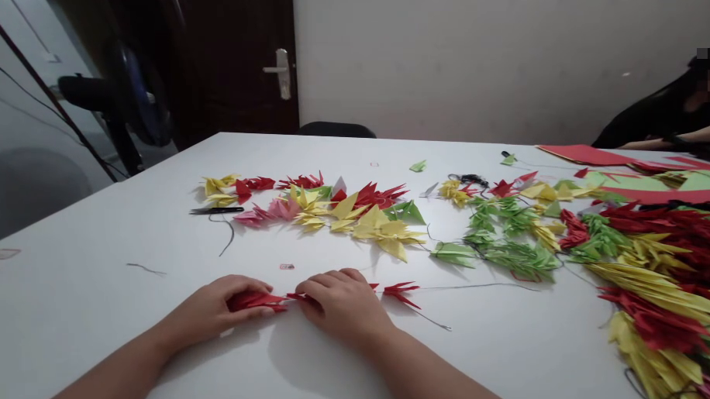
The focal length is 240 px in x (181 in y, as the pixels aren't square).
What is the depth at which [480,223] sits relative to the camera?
490mm

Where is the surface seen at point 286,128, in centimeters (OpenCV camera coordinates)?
(-50.1, -67.7, 179.8)

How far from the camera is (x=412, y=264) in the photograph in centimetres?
38.5

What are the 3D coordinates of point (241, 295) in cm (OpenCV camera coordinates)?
(-13.8, 15.5, 27.4)

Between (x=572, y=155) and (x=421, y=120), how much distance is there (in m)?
0.953

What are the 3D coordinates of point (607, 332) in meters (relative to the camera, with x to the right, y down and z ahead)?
(0.307, 0.217, 0.310)

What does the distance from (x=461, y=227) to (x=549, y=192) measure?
337 mm

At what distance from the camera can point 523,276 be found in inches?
15.07

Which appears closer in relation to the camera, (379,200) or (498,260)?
(498,260)

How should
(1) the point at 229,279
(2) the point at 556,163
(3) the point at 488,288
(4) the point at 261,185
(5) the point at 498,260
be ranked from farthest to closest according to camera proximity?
1. (2) the point at 556,163
2. (4) the point at 261,185
3. (5) the point at 498,260
4. (3) the point at 488,288
5. (1) the point at 229,279

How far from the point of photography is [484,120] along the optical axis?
1.791 meters

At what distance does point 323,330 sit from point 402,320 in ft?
0.338

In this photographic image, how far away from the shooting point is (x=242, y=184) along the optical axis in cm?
54.0

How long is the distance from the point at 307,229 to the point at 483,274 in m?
0.299

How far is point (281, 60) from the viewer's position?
4.989ft

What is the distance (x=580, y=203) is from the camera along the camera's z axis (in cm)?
66.1

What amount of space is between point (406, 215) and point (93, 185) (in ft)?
5.072

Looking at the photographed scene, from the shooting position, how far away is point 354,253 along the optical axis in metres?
0.401

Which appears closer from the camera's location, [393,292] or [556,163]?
[393,292]

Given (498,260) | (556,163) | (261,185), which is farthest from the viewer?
(556,163)

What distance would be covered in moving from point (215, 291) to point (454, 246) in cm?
36.5

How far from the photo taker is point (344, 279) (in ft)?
0.906

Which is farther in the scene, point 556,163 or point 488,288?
point 556,163
